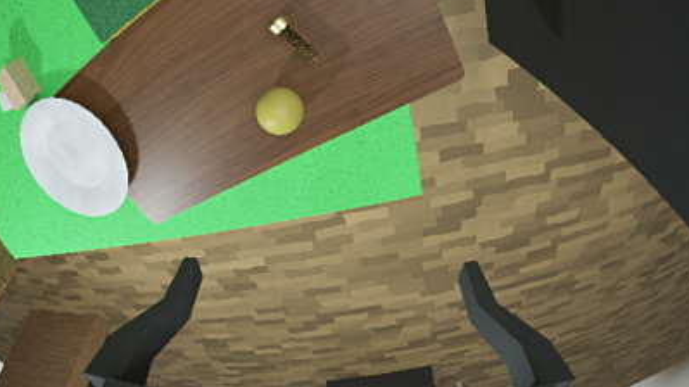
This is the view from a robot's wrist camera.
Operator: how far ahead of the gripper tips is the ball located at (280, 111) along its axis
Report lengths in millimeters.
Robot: 297
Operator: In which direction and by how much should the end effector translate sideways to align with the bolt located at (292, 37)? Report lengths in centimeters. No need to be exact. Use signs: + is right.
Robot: -5
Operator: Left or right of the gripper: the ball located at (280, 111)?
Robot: left
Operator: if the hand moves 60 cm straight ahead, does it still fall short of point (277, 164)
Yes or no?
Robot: no
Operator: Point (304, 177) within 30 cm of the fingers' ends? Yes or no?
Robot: no
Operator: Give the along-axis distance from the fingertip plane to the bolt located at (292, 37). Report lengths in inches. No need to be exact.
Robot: 13
